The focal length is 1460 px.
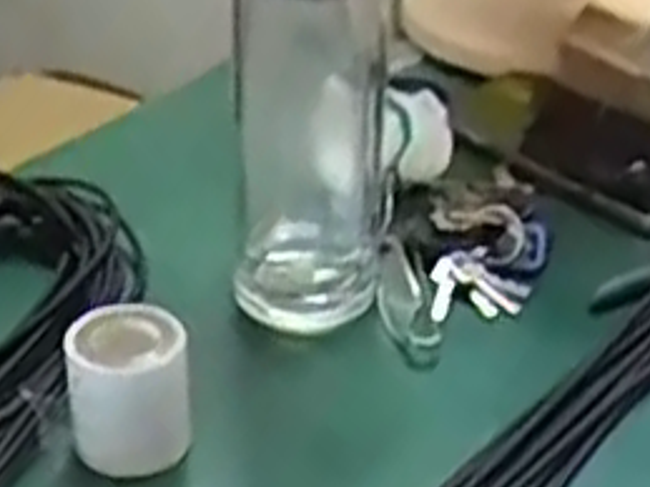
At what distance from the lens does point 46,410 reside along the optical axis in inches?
21.92

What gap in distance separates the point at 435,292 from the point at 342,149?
0.255ft

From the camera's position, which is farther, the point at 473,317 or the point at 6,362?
the point at 473,317

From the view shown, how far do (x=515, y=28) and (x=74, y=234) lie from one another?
39.9cm

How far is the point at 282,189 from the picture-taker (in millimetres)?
645

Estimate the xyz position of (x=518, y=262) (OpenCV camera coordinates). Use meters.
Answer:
(0.090, 0.009, 0.685)

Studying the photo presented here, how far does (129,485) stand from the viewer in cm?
56.6

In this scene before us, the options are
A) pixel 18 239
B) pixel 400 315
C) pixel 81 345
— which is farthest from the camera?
pixel 18 239

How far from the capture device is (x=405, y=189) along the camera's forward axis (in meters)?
0.70

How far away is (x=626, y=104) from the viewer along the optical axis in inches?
31.24

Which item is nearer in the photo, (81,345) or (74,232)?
(81,345)

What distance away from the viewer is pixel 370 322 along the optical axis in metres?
0.65

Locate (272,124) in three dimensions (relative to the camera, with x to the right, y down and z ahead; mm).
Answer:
(-23, -51, 625)

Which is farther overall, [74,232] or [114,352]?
[74,232]

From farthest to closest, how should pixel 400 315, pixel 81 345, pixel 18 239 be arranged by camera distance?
pixel 18 239, pixel 400 315, pixel 81 345

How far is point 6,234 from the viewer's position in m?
0.71

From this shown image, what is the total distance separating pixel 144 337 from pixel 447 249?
6.74 inches

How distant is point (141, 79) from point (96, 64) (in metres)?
0.07

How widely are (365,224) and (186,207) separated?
0.11 meters

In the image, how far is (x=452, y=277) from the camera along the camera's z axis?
0.67 meters

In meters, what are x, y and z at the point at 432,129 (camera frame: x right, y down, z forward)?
(0.054, -0.057, 0.740)

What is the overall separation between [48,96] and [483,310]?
99.6 centimetres

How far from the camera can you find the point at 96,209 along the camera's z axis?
0.68m
